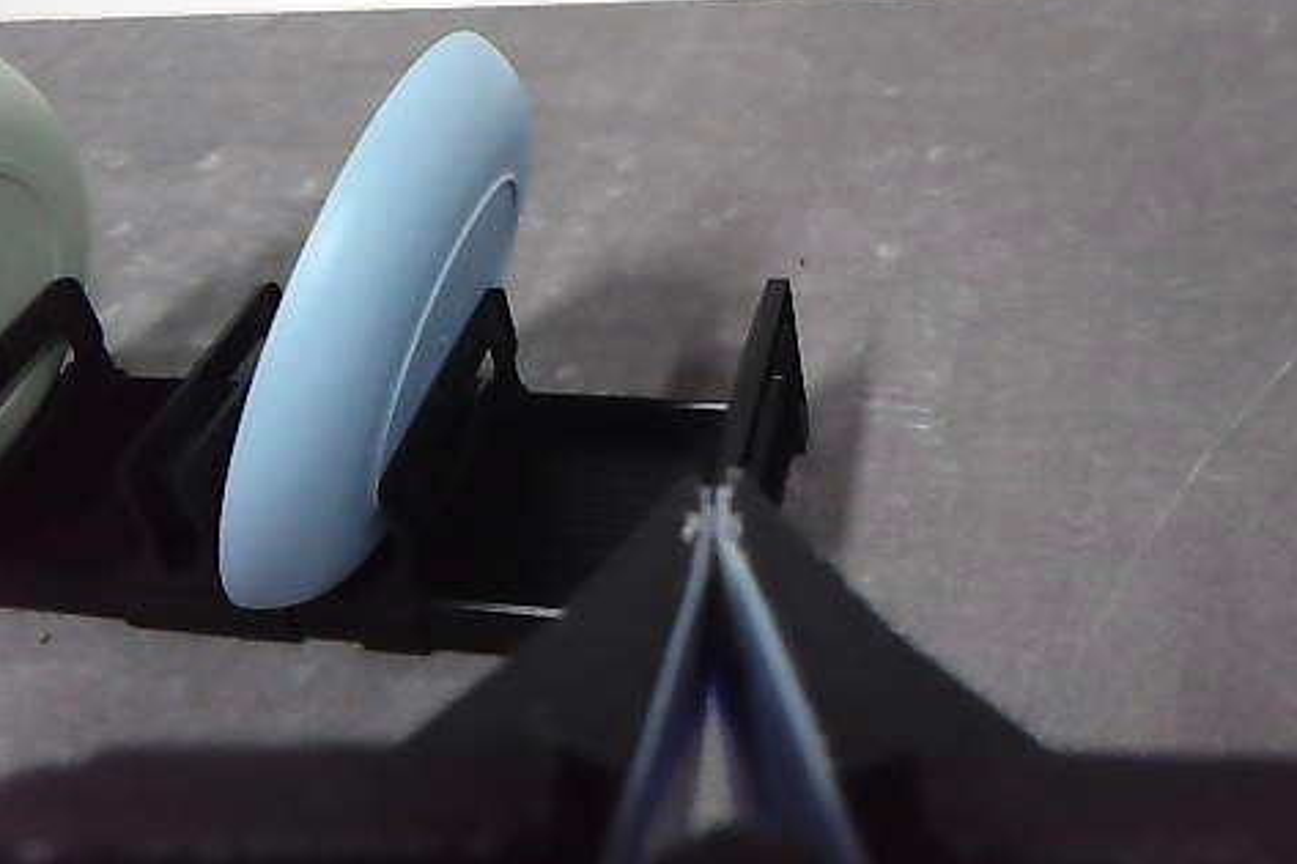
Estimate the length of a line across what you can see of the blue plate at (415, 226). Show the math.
Actual span ~ 18.3 cm
Edges: (242, 605), (498, 56)
Span in the image = sqrt((498 - 242)**2 + (605 - 56)**2) = 606 px
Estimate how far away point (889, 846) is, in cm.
6.3
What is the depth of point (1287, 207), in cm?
55.9
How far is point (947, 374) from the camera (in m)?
0.503
